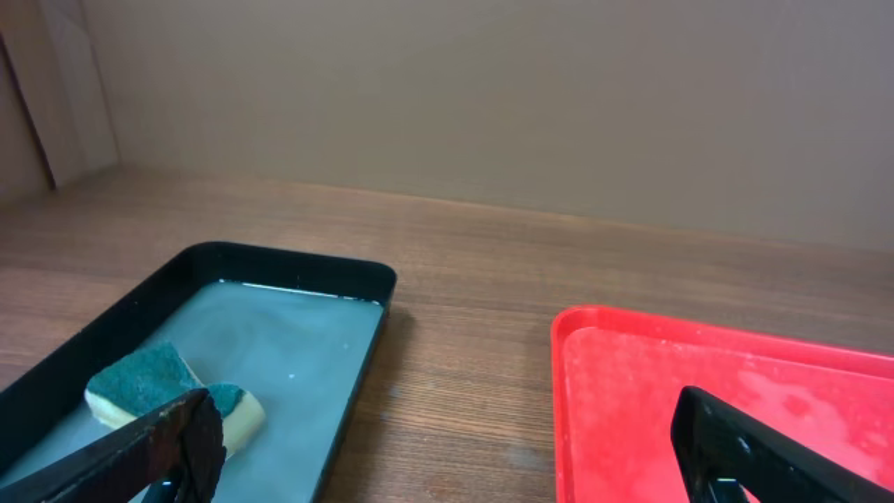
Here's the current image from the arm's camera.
Could you tell me how far to the left or right the tray near column 815, row 389 is from the fingers? [m]
The left-right offset of the tray near column 815, row 389 with respect to the end effector is 0.289 m to the right.

my fingertips and the sponge near column 150, row 376: how far apart? [m]
Distance from the claw tips to the sponge near column 150, row 376 is estimated at 0.254 m.

how far ahead along the gripper direction is the tray near column 815, row 389
[m]
The axial distance from the jaws to the tray near column 815, row 389 is 0.199 m.

